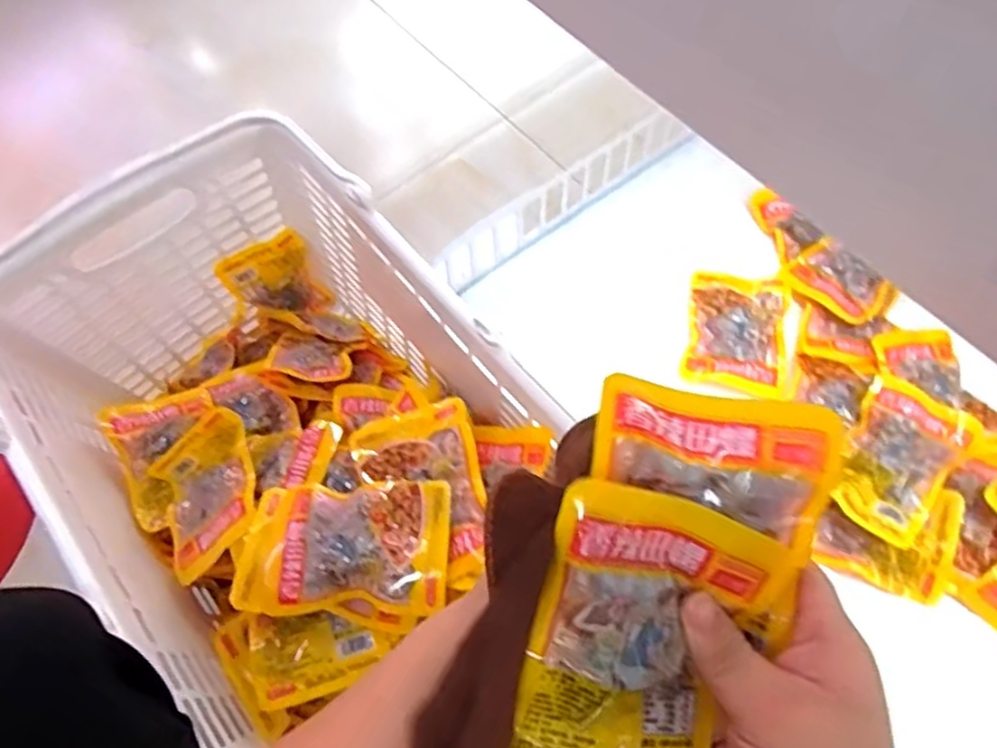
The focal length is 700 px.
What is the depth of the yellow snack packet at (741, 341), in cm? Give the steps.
Edges: (734, 275), (735, 391)
Physical span ≈ 9.9 cm
Span in the image = √((735 - 734)² + (391 - 275)²) = 116 px
Depth = focal length × physical span / span in the image = 700 × 9.9 / 116 = 59.7 cm
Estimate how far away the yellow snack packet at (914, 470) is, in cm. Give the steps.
Edges: (931, 397), (858, 525)
Physical span ≈ 11.1 cm
Span in the image = √((931 - 858)² + (525 - 397)²) = 147 px
Depth = focal length × physical span / span in the image = 700 × 11.1 / 147 = 52.9 cm
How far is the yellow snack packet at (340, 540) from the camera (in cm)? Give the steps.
Edges: (241, 551), (448, 554)
Physical span ≈ 13.6 cm
Span in the image = √((448 - 241)² + (554 - 551)²) = 207 px
Depth = focal length × physical span / span in the image = 700 × 13.6 / 207 = 46.0 cm
